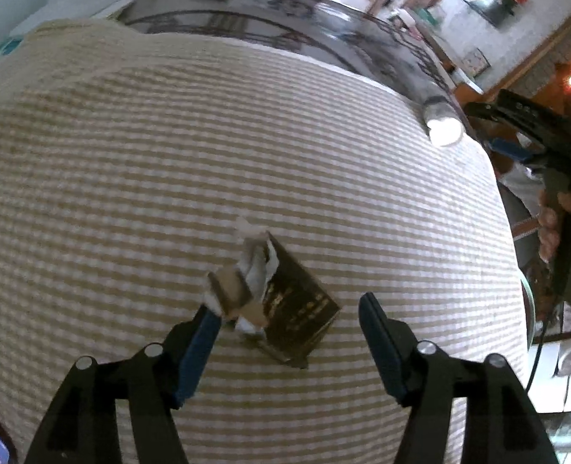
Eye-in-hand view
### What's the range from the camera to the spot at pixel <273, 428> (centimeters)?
Around 13.2 cm.

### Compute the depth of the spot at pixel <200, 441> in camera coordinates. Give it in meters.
Around 0.116 m.

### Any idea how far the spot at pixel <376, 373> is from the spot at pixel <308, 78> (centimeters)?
Around 29.3 cm.

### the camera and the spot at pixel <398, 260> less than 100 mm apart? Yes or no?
No.

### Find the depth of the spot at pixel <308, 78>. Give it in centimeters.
Around 25.1 cm.

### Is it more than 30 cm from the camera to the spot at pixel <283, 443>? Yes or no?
No.

